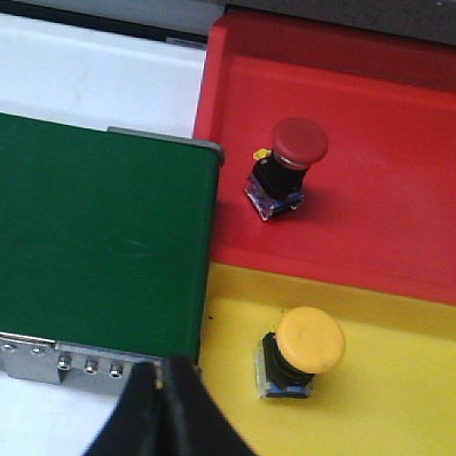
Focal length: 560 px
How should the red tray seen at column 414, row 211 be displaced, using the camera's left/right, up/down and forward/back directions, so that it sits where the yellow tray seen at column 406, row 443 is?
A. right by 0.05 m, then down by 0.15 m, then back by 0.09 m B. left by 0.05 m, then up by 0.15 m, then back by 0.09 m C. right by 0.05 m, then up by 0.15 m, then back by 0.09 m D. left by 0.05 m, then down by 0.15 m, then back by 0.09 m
D. left by 0.05 m, then down by 0.15 m, then back by 0.09 m

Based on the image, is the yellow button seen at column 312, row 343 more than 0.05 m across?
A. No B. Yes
A. No

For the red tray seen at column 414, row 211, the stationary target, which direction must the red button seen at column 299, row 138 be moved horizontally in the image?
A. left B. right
B. right

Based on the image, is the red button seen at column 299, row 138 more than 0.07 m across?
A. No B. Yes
A. No

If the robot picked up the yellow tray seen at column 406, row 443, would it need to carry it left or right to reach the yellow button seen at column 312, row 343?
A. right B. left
B. left

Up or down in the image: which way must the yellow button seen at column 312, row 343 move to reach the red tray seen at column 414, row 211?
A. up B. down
A. up

